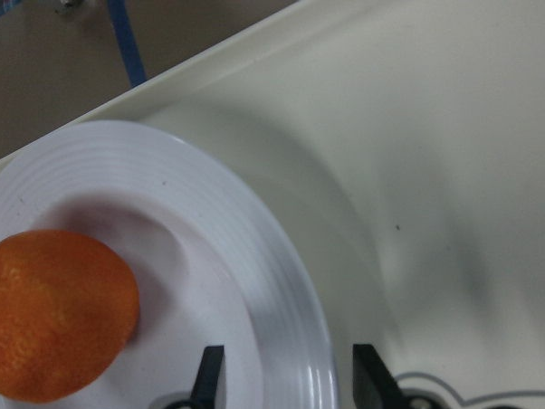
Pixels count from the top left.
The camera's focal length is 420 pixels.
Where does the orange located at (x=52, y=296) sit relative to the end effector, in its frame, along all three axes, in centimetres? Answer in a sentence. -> From the current fingertip position, the orange located at (x=52, y=296) is reached by moving 9.5 cm left, 2.6 cm up and 1.2 cm forward.
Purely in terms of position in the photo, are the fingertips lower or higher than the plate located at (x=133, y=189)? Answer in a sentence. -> In the photo, the fingertips appear lower than the plate located at (x=133, y=189).
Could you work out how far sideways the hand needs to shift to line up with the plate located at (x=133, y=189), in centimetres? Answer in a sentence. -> Compared with the fingertips, the plate located at (x=133, y=189) sits off to the side by 6.7 cm left.
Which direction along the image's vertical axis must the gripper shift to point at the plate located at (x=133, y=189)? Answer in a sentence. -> Judging by the wrist camera, the tool tip reaches alignment with the plate located at (x=133, y=189) by moving up.
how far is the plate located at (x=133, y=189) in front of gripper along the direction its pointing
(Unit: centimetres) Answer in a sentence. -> Moving straight along its axis, the tool tip reaches the level of the plate located at (x=133, y=189) after 3.2 cm.
